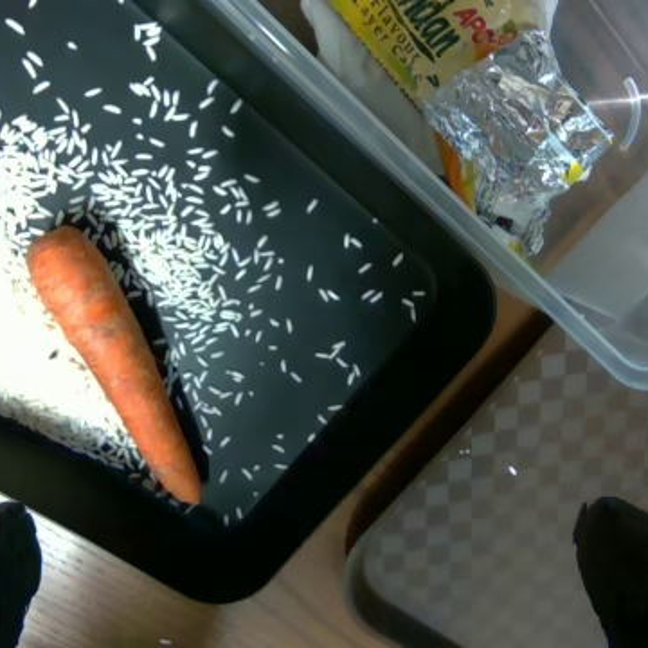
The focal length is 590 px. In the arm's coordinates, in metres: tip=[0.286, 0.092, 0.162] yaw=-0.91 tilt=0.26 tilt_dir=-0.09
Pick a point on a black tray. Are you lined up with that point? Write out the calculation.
Black tray: pixel (216, 560)
Spot straight below the gripper: (232, 299)
Error right in the picture ≈ -0.011 m
Error up in the picture ≈ -0.128 m
Picture right, in the arm's axes = (cos(yaw), sin(yaw)) = (cos(-0.91), sin(-0.91)) = (0.614, -0.790)
Picture up, in the arm's axes = (-sin(yaw), cos(yaw)) = (0.790, 0.614)
Move = error right * picture right + error up * picture up = -0.011 * (0.614, -0.790) + (-0.128) * (0.790, 0.614) = (-0.108, -0.070) m
New position = tip + move = (0.286, 0.092) + (-0.108, -0.070) = (0.178, 0.022) m
Length of the move = sqrt((-0.108)^2 + (-0.070)^2) = 0.129 m
Lined up (within 0.02 m)? 0.129 >= 0.02, so no
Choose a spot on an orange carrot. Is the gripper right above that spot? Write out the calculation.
Orange carrot: pixel (76, 287)
Spot straight below the gripper: (232, 299)
Error right in the picture ≈ -0.059 m
Error up in the picture ≈ 0.013 m
Picture right, in the arm's axes = (cos(yaw), sin(yaw)) = (cos(-0.91), sin(-0.91)) = (0.614, -0.790)
Picture up, in the arm's axes = (-sin(yaw), cos(yaw)) = (0.790, 0.614)
Move = error right * picture right + error up * picture up = -0.059 * (0.614, -0.790) + 0.013 * (0.790, 0.614) = (-0.026, 0.055) m
New position = tip + move = (0.286, 0.092) + (-0.026, 0.055) = (0.260, 0.147) m
Length of the move = sqrt((-0.026)^2 + 0.055^2) = 0.061 m
Lined up (within 0.02 m)? 0.061 >= 0.02, so no
